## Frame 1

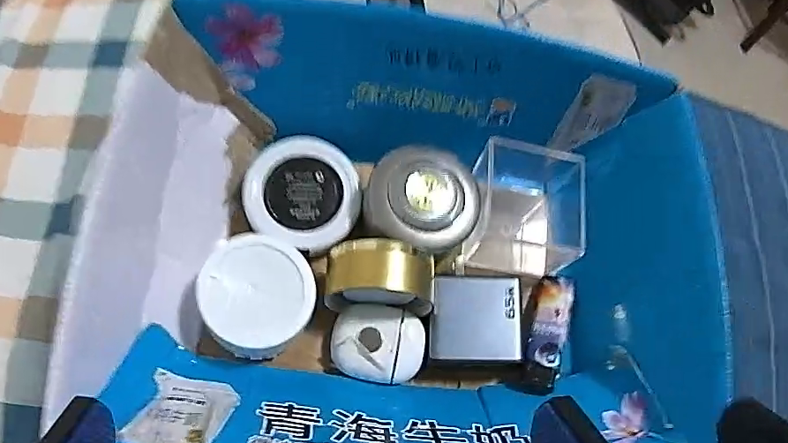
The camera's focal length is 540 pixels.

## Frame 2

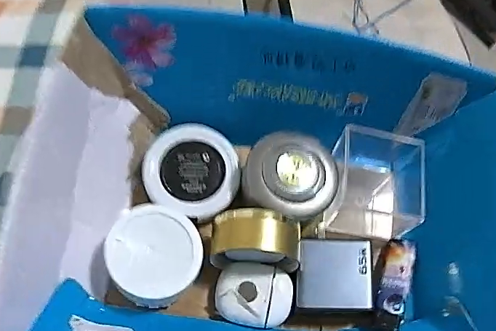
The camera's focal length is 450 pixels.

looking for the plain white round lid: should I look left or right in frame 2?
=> Left
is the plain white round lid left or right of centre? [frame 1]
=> Left
